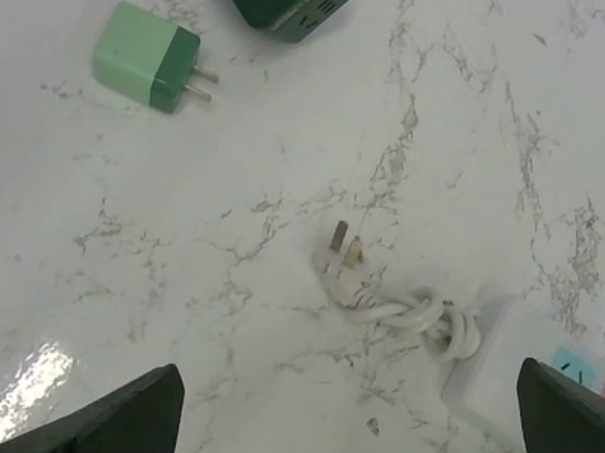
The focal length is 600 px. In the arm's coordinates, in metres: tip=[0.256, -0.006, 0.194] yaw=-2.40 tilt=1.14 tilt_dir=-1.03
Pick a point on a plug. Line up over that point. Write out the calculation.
Plug: at (144, 56)
Going straight down, the gripper lands at: (217, 412)
Error right in the picture ≈ -0.050 m
Error up in the picture ≈ 0.179 m
Picture right, in the arm's axes = (cos(yaw), sin(yaw)) = (cos(-2.40), sin(-2.40)) = (-0.737, -0.675)
Picture up, in the arm's axes = (-sin(yaw), cos(yaw)) = (0.675, -0.737)
Move = error right × picture right + error up × picture up = -0.050 × (-0.737, -0.675) + 0.179 × (0.675, -0.737) = (0.158, -0.098) m
Target = tip + move = (0.256, -0.006) + (0.158, -0.098) = (0.414, -0.104) m
Distance to move = √(0.158² + (-0.098)²) = 0.186 m
Lined up already (within 0.02 m)? 0.186 ≥ 0.02, so no
